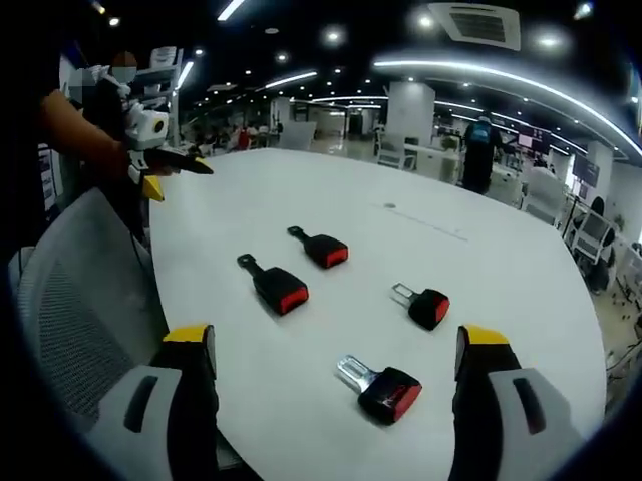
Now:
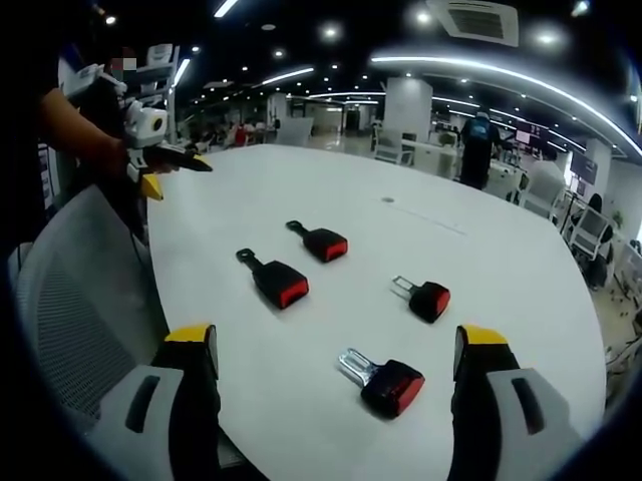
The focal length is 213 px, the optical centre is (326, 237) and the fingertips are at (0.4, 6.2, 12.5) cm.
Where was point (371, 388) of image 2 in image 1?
[369, 394]
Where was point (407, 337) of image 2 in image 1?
[406, 344]
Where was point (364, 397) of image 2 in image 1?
[361, 403]
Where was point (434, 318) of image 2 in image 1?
[434, 325]
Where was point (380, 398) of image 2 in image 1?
[377, 404]
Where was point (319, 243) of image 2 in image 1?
[320, 249]
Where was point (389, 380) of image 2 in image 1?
[387, 387]
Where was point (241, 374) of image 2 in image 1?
[240, 377]
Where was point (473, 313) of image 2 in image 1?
[474, 319]
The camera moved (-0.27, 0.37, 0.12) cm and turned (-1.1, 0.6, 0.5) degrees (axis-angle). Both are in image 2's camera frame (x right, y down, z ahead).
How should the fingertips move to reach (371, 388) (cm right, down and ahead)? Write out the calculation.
Same point in image 1: (369, 394)
Lens distortion: too large to triangulate
Depth ≈ 15.3 cm
Right of the camera ≈ 4.0 cm
Down from the camera ≈ 13.6 cm
Offset = (right, down, depth) - fingertips = (4.0, 13.6, 15.3) - (0.4, 6.2, 12.5) = (3.6, 7.4, 2.8) cm
If I closed now, would that point be between the fingertips? no
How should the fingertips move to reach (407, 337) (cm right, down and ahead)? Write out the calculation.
Same point in image 1: (406, 344)
Lens distortion: too large to triangulate
Depth ≈ 23.0 cm
Right of the camera ≈ 10.0 cm
Down from the camera ≈ 12.4 cm
Offset = (right, down, depth) - fingertips = (10.0, 12.4, 23.0) - (0.4, 6.2, 12.5) = (9.6, 6.2, 10.5) cm
If I closed now, would that point be between the fingertips? no
